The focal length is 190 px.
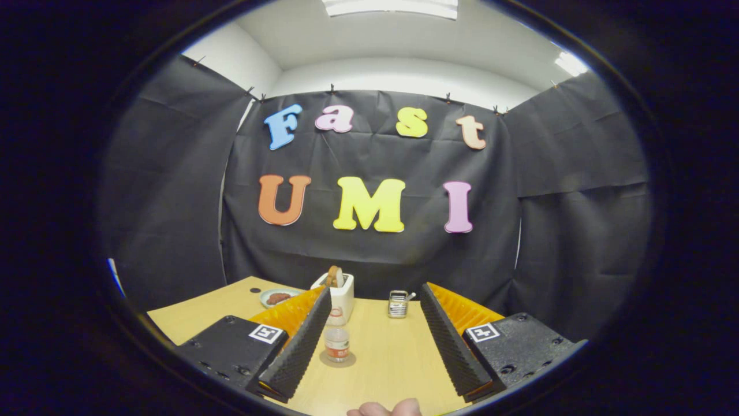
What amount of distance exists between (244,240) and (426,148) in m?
1.226

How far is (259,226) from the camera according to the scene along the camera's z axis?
0.931 m

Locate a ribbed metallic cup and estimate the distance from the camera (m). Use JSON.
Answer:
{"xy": [397, 304], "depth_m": 0.625}

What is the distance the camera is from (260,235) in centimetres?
91.9

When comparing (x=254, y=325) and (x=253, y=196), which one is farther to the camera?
(x=253, y=196)

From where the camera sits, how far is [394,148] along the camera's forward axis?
99.9 cm

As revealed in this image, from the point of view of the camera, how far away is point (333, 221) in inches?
36.42

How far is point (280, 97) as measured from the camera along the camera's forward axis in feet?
3.559

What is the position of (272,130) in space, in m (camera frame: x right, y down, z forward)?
(-0.713, -0.669, 1.048)

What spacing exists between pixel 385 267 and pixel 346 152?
2.407 feet

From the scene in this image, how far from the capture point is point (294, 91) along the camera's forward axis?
1.127 meters

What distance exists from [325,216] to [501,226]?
3.097 ft

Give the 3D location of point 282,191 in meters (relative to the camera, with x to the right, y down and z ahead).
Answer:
(-0.525, -0.153, 0.972)

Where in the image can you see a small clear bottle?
(336, 341)

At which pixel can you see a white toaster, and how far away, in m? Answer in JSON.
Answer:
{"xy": [339, 296], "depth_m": 0.518}

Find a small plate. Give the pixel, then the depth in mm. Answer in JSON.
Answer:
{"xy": [277, 297], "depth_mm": 650}

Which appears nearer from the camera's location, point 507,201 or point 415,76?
point 507,201

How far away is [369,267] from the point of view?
0.868 meters

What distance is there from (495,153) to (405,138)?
0.576 m

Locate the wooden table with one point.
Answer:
(392, 358)

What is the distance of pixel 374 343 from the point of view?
423 millimetres

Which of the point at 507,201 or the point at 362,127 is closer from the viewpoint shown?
the point at 507,201
